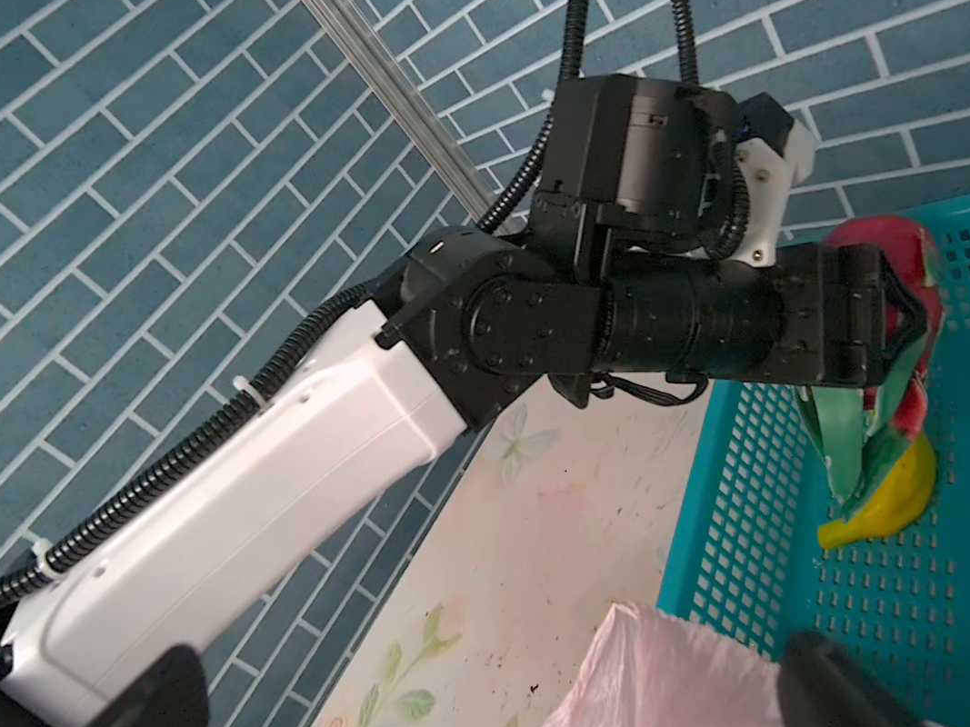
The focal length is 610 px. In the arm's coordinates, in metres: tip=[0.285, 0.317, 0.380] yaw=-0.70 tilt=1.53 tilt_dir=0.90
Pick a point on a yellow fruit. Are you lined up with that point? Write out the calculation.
Yellow fruit: at (897, 502)
Going straight down, the gripper lands: below the picture
Error right in the picture ≈ 0.098 m
Error up in the picture ≈ 0.234 m
Picture right, in the arm's axes = (cos(yaw), sin(yaw)) = (cos(-0.70), sin(-0.70)) = (0.765, -0.644)
Picture up, in the arm's axes = (-sin(yaw), cos(yaw)) = (0.644, 0.765)
Move = error right × picture right + error up × picture up = 0.098 × (0.765, -0.644) + 0.234 × (0.644, 0.765) = (0.226, 0.116) m
New position = tip + move = (0.285, 0.317) + (0.226, 0.116) = (0.511, 0.433) m
Distance to move = √(0.226² + 0.116²) = 0.254 m
Lined up (within 0.02 m)? 0.254 ≥ 0.02, so no
